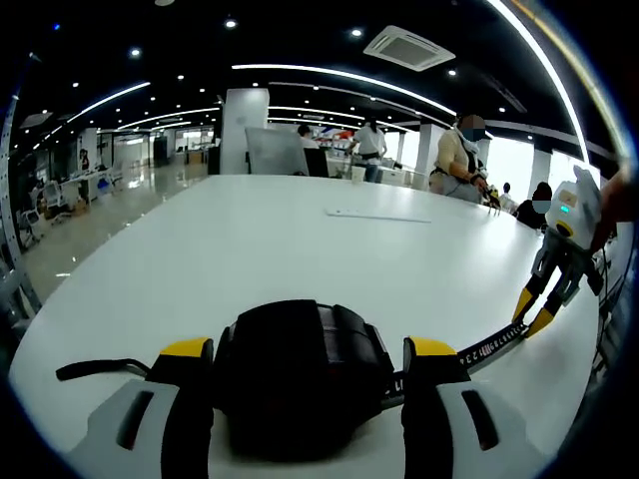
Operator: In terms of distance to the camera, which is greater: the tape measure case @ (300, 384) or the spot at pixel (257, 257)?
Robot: the spot at pixel (257, 257)
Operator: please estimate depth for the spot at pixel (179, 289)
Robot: 19.9 centimeters
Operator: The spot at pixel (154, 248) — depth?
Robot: 26.5 centimeters
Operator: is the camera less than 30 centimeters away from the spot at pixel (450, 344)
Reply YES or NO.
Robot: YES
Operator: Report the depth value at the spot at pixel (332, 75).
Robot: 310.2 centimeters
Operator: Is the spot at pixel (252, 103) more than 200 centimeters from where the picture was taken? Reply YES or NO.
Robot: YES
